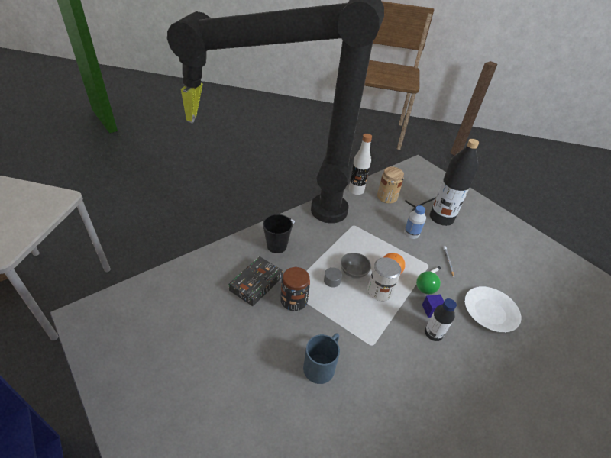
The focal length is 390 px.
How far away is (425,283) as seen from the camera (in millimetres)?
1105

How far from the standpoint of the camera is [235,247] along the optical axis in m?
1.22

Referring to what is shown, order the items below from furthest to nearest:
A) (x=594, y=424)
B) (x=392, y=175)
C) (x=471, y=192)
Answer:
(x=471, y=192) > (x=392, y=175) > (x=594, y=424)

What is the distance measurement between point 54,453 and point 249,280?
3.054 feet

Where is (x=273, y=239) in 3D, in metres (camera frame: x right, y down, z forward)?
(-0.096, 0.031, 1.163)

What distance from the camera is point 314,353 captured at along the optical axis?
0.97m

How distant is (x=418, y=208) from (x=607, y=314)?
0.62 m

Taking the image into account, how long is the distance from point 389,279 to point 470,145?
0.50 m

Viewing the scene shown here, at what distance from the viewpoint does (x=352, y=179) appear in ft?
4.71

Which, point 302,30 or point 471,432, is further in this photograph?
point 302,30

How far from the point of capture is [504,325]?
1.07 m

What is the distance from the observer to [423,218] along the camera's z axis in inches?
49.69

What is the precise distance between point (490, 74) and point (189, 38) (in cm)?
211.9

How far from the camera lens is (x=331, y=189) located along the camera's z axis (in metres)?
1.25

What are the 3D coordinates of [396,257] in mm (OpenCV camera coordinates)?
(268, 84, 1150)

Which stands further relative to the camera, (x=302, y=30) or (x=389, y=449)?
(x=302, y=30)

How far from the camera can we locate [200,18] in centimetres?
106.4

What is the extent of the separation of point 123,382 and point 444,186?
42.47 inches

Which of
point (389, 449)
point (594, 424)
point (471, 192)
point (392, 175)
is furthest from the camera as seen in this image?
point (471, 192)

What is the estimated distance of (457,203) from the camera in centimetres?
130.5

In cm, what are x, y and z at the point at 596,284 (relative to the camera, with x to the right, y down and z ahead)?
(91.2, 17.3, 122.5)

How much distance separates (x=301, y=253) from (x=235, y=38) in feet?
2.07

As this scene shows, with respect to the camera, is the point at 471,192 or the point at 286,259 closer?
the point at 286,259
